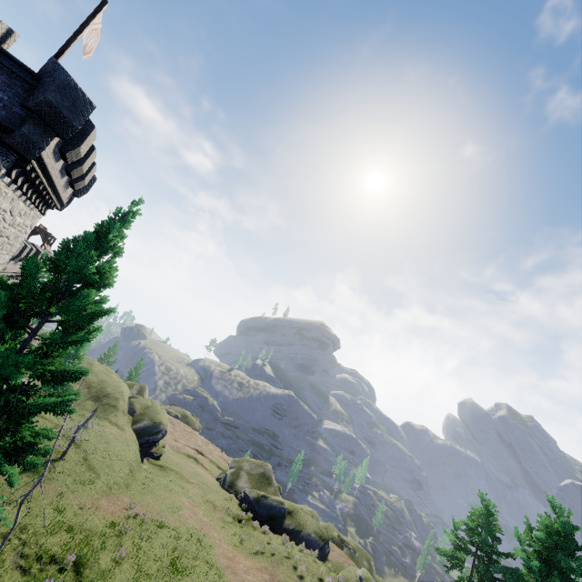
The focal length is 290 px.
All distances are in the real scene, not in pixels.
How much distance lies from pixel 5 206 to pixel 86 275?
7.14m

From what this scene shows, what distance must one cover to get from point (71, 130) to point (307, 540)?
3766 centimetres

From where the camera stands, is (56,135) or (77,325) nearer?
(77,325)

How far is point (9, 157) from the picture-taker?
1031 cm

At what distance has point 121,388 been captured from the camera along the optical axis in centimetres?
4672

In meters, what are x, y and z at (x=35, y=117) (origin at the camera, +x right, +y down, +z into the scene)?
(-8.77, -5.95, 10.00)

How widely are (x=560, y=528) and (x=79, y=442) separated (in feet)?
124

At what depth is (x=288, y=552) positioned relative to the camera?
25.9 meters

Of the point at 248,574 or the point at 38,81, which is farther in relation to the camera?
the point at 248,574

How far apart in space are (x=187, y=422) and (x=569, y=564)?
230ft

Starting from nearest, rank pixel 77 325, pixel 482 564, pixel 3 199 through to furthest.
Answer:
1. pixel 77 325
2. pixel 3 199
3. pixel 482 564

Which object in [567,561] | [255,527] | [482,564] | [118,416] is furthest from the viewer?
[118,416]

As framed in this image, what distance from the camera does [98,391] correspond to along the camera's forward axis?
139 feet

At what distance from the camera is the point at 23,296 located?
8.40m

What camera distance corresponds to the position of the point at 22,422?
29.8ft

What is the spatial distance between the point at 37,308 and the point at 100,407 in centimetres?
3852

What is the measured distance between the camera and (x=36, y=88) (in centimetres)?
996

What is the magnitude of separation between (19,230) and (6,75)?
29.3 feet

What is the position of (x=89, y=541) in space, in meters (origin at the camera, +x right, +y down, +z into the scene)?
(-12.09, 15.04, 17.47)

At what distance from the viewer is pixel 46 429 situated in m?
9.79

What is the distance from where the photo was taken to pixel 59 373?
9570 mm

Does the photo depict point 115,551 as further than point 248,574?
No

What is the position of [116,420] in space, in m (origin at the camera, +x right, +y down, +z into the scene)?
(-22.48, 16.73, 37.56)
